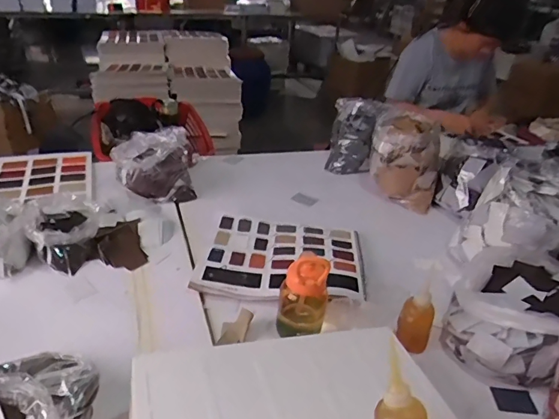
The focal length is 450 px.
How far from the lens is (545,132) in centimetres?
174.6

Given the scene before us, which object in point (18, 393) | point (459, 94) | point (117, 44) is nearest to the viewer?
point (18, 393)

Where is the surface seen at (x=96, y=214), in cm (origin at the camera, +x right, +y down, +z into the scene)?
(-44.5, 1.3, 109.0)

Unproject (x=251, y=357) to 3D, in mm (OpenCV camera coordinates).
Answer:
(-42, 217, 660)

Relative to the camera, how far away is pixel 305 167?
153.4 cm

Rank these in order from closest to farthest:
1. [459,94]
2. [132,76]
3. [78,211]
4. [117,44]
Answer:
[78,211]
[459,94]
[132,76]
[117,44]

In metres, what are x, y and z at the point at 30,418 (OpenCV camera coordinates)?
(-0.317, 0.267, 0.568)

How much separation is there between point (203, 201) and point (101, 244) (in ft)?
1.035

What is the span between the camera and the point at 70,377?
2.091 ft

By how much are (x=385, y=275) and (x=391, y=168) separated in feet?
1.275

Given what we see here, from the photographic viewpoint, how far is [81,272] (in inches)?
38.34

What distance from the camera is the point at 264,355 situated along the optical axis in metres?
0.671

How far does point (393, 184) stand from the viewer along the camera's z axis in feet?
4.374

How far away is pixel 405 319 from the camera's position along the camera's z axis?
82.8 cm

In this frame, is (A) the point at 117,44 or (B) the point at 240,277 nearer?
(B) the point at 240,277

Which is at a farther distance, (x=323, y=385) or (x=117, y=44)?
(x=117, y=44)

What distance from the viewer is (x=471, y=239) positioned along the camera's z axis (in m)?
1.057

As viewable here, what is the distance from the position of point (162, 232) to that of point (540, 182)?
0.883 meters

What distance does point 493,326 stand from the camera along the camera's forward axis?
80.9cm

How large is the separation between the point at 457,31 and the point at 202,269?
125.1 cm

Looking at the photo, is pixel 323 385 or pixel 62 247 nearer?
pixel 323 385

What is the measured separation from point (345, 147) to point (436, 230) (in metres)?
0.402

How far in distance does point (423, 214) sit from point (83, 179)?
0.999m
